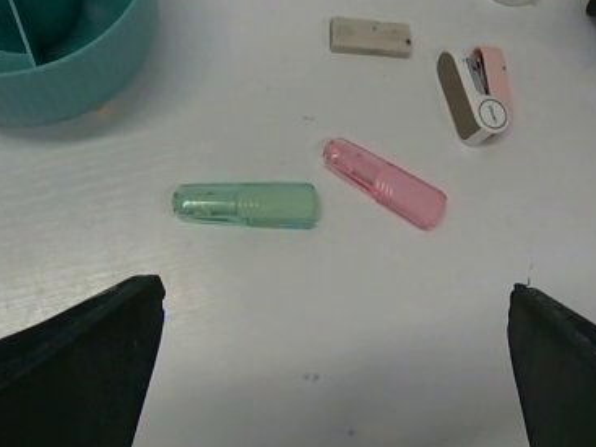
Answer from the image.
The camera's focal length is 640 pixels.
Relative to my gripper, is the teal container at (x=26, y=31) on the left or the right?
left
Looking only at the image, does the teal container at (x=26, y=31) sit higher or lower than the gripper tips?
higher
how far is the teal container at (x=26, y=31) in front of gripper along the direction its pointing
17.8 cm
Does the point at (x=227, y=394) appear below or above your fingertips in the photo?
below
